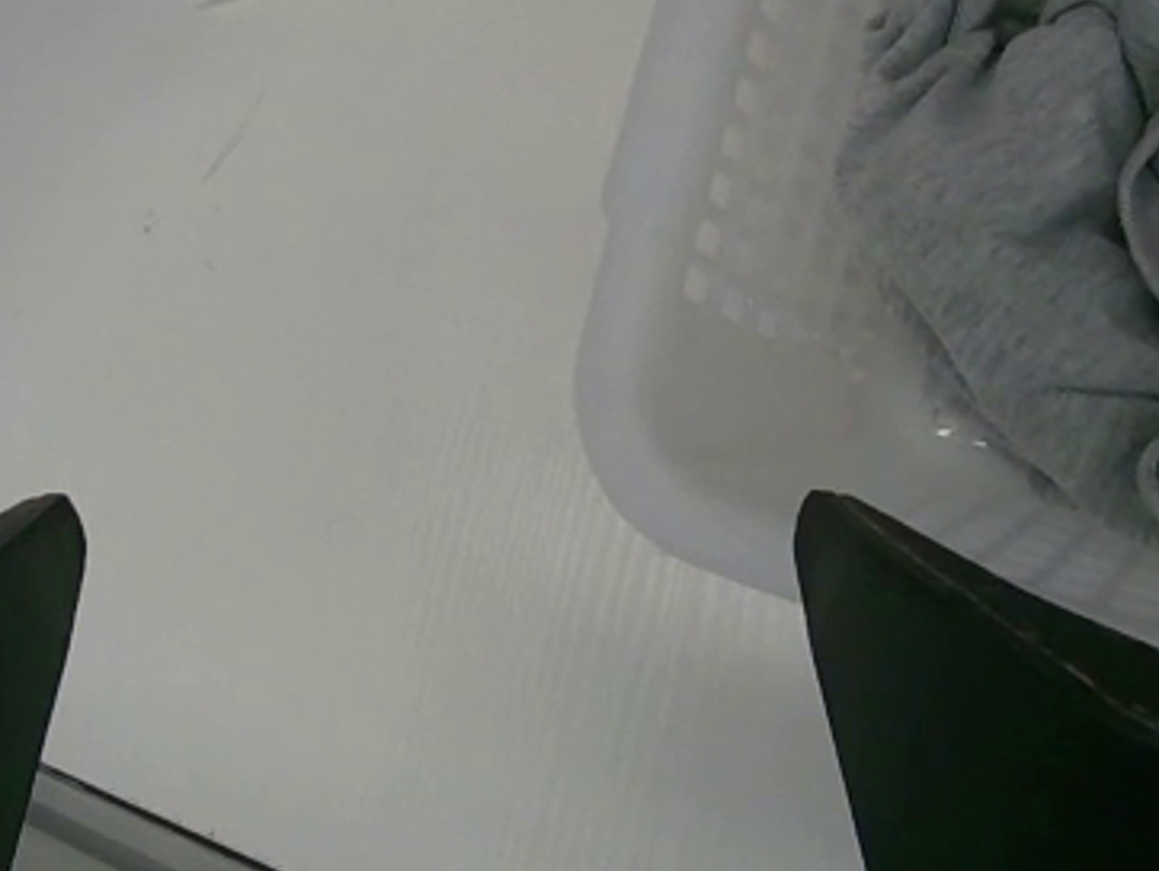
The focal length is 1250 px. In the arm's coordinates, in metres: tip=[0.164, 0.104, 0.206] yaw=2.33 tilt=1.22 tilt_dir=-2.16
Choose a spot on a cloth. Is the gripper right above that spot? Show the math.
Cloth: pixel (1157, 152)
Where the gripper would land: (711, 590)
Offset right in the image ≈ 0.082 m
Offset up in the image ≈ 0.078 m
Image right, in the arm's axes = (cos(yaw), sin(yaw)) = (cos(2.33), sin(2.33)) = (-0.688, 0.725)
Image up, in the arm's axes = (-sin(yaw), cos(yaw)) = (-0.725, -0.688)
Move = offset right × image right + offset up × image up = 0.082 × (-0.688, 0.725) + 0.078 × (-0.725, -0.688) = (-0.113, 0.006) m
Goal = tip + move = (0.164, 0.104) + (-0.113, 0.006) = (0.051, 0.110) m
Distance to move = √((-0.113)² + 0.006²) = 0.113 m
Lined up (within 0.02 m)? 0.113 ≥ 0.02, so no
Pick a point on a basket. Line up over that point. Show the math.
Basket: pixel (750, 376)
Where the gripper would land: (711, 590)
Offset right in the image ≈ 0.000 m
Offset up in the image ≈ 0.048 m
Image right, in the arm's axes = (cos(yaw), sin(yaw)) = (cos(2.33), sin(2.33)) = (-0.688, 0.725)
Image up, in the arm's axes = (-sin(yaw), cos(yaw)) = (-0.725, -0.688)
Move = offset right × image right + offset up × image up = 0.000 × (-0.688, 0.725) + 0.048 × (-0.725, -0.688) = (-0.035, -0.033) m
Goal = tip + move = (0.164, 0.104) + (-0.035, -0.033) = (0.129, 0.071) m
Distance to move = √((-0.035)² + (-0.033)²) = 0.048 m
Lined up to begin with (within 0.02 m)? 0.048 ≥ 0.02, so no
